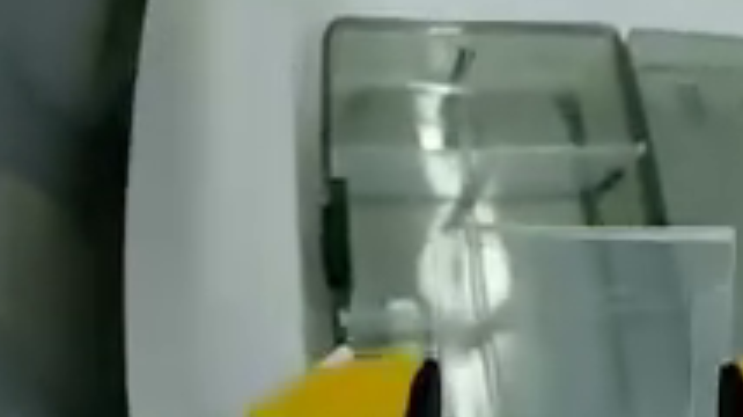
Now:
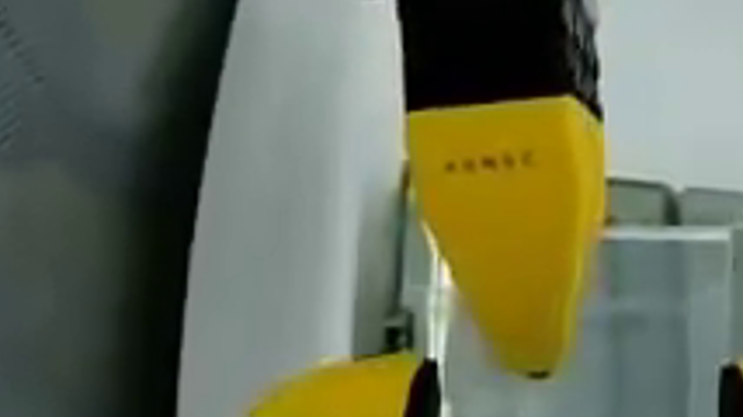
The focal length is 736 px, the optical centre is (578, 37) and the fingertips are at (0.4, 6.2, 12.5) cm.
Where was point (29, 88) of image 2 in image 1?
out of view
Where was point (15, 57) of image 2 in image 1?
out of view
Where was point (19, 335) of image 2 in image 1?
out of view
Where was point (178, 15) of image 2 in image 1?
out of view
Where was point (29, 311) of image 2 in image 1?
out of view
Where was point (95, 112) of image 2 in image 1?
[22, 56]
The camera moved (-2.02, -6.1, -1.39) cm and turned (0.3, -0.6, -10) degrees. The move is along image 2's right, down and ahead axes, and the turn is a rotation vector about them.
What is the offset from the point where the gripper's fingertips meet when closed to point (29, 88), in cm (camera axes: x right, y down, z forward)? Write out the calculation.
Match in image 1: out of view, so can't triangulate
Depth: about 20.0 cm
Right of the camera: about -18.8 cm
Down from the camera: about 1.7 cm
Offset = (right, down, depth) - fingertips = (-18.8, 1.7, 20.0) - (0.4, 6.2, 12.5) = (-19.2, -4.5, 7.5) cm
Would the fingertips close on that exact spot? no
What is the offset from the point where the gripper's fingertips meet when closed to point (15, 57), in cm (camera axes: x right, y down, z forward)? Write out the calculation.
Match in image 1: out of view, so can't triangulate
Depth: about 19.3 cm
Right of the camera: about -18.8 cm
Down from the camera: about 0.7 cm
Offset = (right, down, depth) - fingertips = (-18.8, 0.7, 19.3) - (0.4, 6.2, 12.5) = (-19.2, -5.5, 6.8) cm
Would the fingertips close on that exact spot? no
